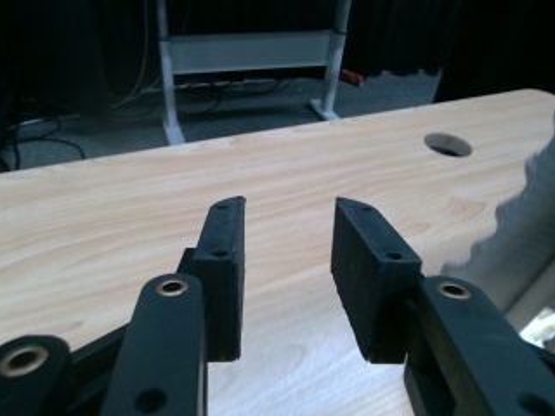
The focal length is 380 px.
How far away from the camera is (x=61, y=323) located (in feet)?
0.701

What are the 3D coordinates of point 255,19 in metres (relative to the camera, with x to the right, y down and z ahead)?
(-0.109, -0.921, 1.833)

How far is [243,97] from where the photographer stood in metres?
1.917

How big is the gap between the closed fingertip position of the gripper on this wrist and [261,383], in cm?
12.3

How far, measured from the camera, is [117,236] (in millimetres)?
269

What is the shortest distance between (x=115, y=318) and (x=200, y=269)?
176 millimetres

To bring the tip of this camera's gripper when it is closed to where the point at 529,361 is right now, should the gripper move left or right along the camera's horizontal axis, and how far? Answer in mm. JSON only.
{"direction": "right", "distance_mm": 34}

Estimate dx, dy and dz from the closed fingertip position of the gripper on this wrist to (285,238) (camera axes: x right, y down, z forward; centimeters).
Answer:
(0.3, 1.5, 17.2)

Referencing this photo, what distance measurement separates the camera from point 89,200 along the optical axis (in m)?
0.296

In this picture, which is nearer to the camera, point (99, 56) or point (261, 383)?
point (261, 383)

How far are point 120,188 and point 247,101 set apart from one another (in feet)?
5.479

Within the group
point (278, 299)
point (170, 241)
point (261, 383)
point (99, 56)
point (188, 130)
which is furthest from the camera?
point (188, 130)

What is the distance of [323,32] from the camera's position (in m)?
1.632

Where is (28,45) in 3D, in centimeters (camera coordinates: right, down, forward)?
(-93.6, -61.1, 134.9)

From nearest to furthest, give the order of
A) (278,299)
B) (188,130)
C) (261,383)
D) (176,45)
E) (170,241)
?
1. (261,383)
2. (278,299)
3. (170,241)
4. (176,45)
5. (188,130)

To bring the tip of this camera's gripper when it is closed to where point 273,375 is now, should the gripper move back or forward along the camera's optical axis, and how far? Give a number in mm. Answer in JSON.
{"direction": "forward", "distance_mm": 91}

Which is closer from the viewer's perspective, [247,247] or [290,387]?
[290,387]

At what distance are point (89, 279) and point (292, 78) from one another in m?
2.051

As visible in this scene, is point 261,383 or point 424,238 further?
point 424,238

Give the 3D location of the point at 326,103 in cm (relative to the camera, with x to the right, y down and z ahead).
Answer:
(22.5, -48.6, 176.2)

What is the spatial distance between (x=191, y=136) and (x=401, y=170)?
1.343m

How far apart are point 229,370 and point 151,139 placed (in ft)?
4.861

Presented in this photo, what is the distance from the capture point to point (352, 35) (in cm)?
209.2

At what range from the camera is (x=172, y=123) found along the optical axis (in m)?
1.533

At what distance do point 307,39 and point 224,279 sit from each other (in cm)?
170.8

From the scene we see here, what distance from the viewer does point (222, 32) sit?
70.89 inches

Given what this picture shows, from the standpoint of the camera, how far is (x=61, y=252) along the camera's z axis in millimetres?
253
